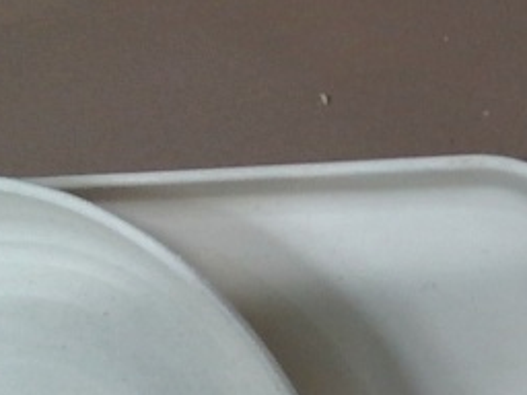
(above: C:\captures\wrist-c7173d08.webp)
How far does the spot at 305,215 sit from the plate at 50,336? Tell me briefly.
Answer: Somewhere around 6.6 centimeters.
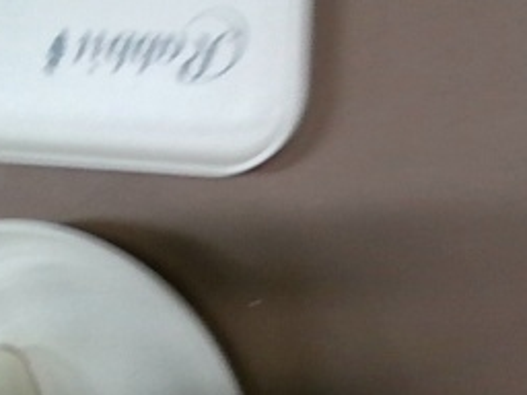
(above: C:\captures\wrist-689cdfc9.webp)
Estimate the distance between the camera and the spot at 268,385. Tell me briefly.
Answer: Its depth is about 31.5 centimeters.
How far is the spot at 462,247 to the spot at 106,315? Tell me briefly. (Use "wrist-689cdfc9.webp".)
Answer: About 14.3 centimeters.
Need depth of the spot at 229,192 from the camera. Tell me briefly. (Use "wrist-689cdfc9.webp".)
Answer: Maybe 31.5 centimeters.
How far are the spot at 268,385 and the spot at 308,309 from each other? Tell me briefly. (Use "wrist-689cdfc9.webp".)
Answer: Close to 3.5 centimeters.
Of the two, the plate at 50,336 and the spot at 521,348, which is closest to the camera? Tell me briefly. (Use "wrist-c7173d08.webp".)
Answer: The closer one is the spot at 521,348.
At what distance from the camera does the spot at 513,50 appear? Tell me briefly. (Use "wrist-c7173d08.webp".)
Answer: Its depth is about 17.4 centimeters.
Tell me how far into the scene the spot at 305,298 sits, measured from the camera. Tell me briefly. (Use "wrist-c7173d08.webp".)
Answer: Approximately 18.1 centimeters.
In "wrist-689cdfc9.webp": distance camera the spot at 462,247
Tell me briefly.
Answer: Roughly 28.2 centimeters.
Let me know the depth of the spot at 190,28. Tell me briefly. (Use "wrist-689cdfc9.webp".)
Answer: Its depth is about 31.0 centimeters.
